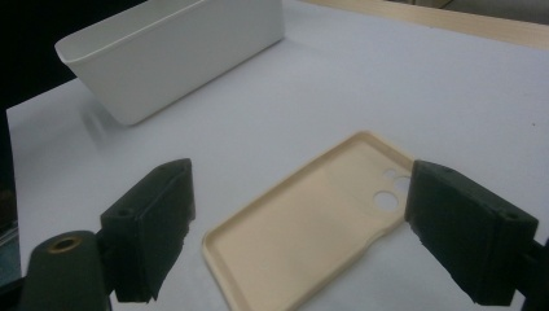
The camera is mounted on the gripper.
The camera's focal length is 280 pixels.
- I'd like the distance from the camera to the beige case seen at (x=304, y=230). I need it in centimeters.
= 20.4
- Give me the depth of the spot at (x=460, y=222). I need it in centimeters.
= 7.3
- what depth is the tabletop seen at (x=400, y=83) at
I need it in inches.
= 11.6
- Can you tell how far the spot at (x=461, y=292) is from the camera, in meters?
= 0.159
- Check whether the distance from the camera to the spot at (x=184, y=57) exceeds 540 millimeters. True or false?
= false
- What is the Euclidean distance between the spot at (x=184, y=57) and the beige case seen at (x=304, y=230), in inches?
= 9.8
